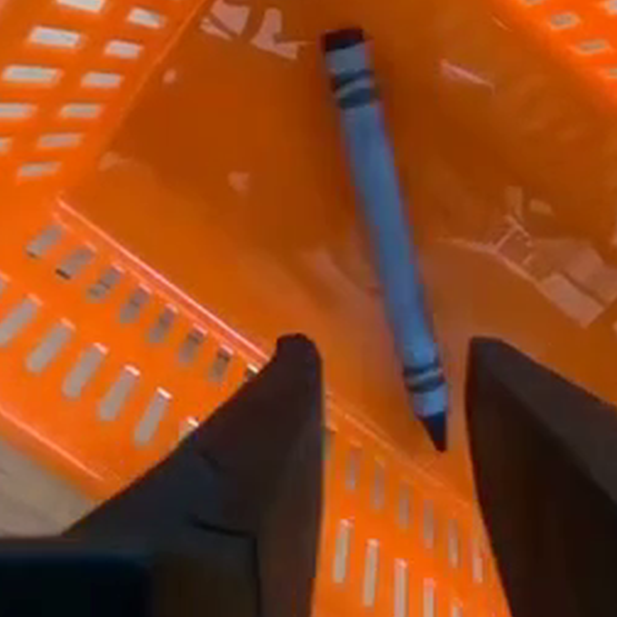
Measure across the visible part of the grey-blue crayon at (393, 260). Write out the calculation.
Physical size ≈ 9.0 cm
Edges: (342, 30), (435, 446)
Size in the image = √((435 − 342)² + (446 − 30)²) = 426 px
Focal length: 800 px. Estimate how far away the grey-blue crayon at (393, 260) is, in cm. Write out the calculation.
Distance = focal length × physical size ÷ size in the image = 800 × 9.0 ÷ 426 = 16.9 cm
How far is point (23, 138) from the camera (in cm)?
13.2
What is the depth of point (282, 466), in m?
0.069
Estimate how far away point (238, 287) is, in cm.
17.0
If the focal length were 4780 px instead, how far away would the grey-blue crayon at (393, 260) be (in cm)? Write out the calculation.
Distance = focal length × physical size ÷ size in the image = 4780 × 9.0 ÷ 426 = 101.0 cm
